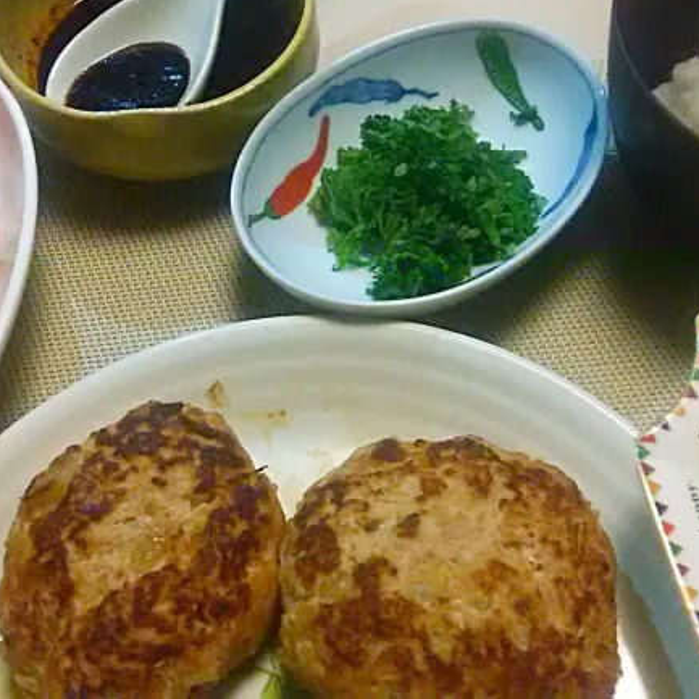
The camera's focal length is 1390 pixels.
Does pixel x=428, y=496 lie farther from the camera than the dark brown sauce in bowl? No.
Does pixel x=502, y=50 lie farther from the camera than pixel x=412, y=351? Yes.
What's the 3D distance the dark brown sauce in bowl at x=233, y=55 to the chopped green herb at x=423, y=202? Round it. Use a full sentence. The dark brown sauce in bowl at x=233, y=55 and the chopped green herb at x=423, y=202 are 7 centimeters apart.
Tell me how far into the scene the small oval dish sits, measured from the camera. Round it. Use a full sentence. By my estimate, the small oval dish is 37 centimeters from the camera.
